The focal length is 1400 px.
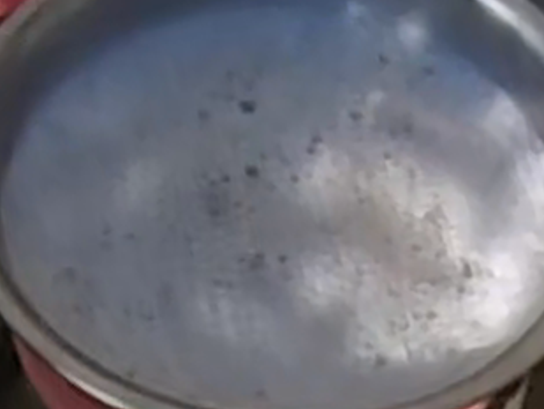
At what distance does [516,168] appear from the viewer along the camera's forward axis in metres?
0.829

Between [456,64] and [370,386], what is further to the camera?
[456,64]

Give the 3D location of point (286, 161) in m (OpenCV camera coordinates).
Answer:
(0.008, -0.025, 0.829)

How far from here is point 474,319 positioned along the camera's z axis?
76.5cm

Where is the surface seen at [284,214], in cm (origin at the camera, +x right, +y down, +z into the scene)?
(0.7, 0.5, 80.7)

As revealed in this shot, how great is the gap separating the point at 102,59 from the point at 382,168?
0.597ft

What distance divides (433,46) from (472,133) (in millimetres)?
66

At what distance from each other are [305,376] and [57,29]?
0.858 feet

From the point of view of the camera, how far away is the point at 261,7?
88.1 cm

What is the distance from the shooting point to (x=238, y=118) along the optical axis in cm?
84.5

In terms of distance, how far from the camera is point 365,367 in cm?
74.8

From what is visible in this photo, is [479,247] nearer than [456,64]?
Yes

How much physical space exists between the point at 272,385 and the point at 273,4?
265 millimetres

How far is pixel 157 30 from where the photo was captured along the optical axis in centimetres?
86.5

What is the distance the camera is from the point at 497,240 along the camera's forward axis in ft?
2.627

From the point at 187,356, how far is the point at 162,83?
19.0cm

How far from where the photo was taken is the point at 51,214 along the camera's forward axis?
781mm

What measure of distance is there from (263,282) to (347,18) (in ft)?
0.654

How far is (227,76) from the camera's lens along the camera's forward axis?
85.9 centimetres

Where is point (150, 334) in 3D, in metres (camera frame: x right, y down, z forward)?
(-0.064, 0.068, 0.744)
